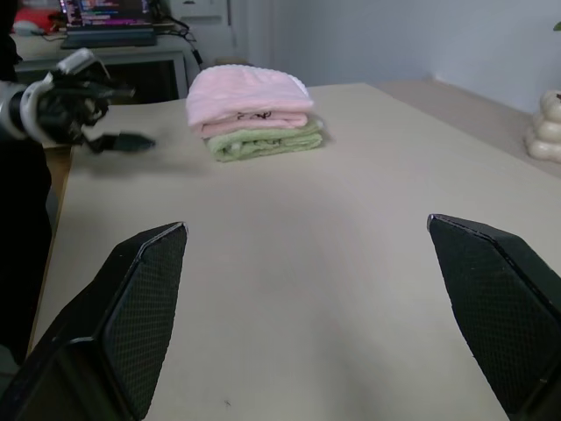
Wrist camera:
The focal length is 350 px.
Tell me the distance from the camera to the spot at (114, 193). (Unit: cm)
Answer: I'd say 40.8 cm.
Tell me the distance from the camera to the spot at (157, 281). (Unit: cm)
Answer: I'd say 7.6 cm.
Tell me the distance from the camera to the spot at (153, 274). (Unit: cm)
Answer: I'd say 7.5 cm.
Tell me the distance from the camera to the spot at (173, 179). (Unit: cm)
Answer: I'd say 43.6 cm.
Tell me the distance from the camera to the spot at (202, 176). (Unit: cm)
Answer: I'd say 44.1 cm.
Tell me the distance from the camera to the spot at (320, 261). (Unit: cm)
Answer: I'd say 30.9 cm.
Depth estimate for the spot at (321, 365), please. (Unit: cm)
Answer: I'd say 22.5 cm.
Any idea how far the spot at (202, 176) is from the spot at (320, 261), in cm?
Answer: That's roughly 20.8 cm.
